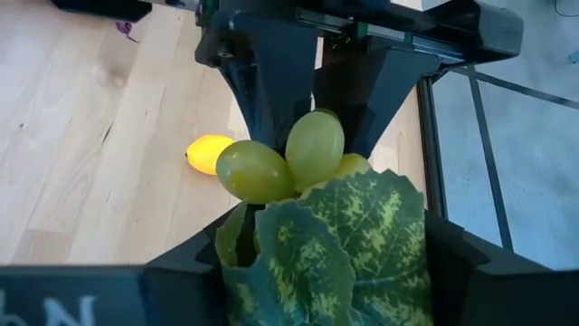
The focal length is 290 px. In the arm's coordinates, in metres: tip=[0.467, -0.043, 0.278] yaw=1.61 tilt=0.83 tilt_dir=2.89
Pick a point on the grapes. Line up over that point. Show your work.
Grapes: pixel (311, 148)
Where the gripper would land: (317, 212)
Error right in the image ≈ -0.010 m
Error up in the image ≈ 0.013 m
Image right, in the arm's axes = (cos(yaw), sin(yaw)) = (cos(1.61), sin(1.61)) = (-0.039, 0.999)
Image up, in the arm's axes = (-sin(yaw), cos(yaw)) = (-0.999, -0.039)
Move = error right × image right + error up × image up = -0.010 × (-0.039, 0.999) + 0.013 × (-0.999, -0.039) = (-0.013, -0.010) m
Goal = tip + move = (0.467, -0.043) + (-0.013, -0.010) = (0.454, -0.053) m
Distance to move = √((-0.013)² + (-0.010)²) = 0.016 m
Lined up before moving (within 0.02 m)? 0.016 < 0.02, so yes
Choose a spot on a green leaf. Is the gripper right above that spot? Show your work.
Green leaf: pixel (335, 236)
Where the gripper would land: (317, 212)
Error right in the image ≈ -0.011 m (as if seen from straight overhead; perspective puts the point's pixel right of the landing spot)
Error up in the image ≈ -0.016 m
Image right, in the arm's axes = (cos(yaw), sin(yaw)) = (cos(1.61), sin(1.61)) = (-0.039, 0.999)
Image up, in the arm's axes = (-sin(yaw), cos(yaw)) = (-0.999, -0.039)
Move = error right × image right + error up × image up = -0.011 × (-0.039, 0.999) + (-0.016) × (-0.999, -0.039) = (0.016, -0.010) m
Goal = tip + move = (0.467, -0.043) + (0.016, -0.010) = (0.483, -0.053) m
Distance to move = √(0.016² + (-0.010)²) = 0.019 m
Lined up (within 0.02 m)? 0.019 < 0.02, so yes
